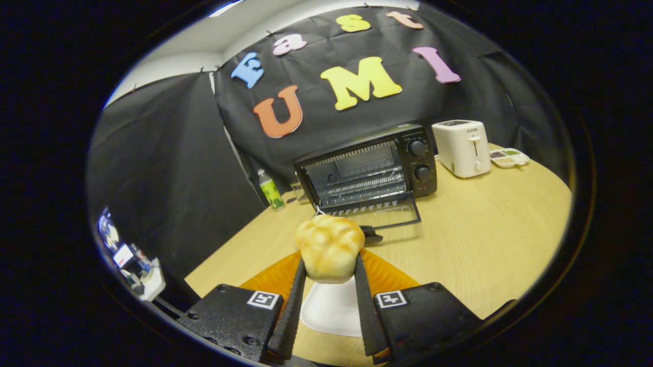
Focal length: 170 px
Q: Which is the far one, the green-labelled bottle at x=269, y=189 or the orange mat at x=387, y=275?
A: green-labelled bottle
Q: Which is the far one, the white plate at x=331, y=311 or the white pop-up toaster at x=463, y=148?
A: white pop-up toaster
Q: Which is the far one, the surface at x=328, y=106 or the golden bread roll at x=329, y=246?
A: surface at x=328, y=106
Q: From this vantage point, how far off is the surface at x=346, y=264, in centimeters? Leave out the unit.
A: 11.4
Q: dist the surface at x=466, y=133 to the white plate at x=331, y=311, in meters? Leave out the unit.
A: 0.504
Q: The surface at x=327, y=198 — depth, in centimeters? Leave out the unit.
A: 49.2
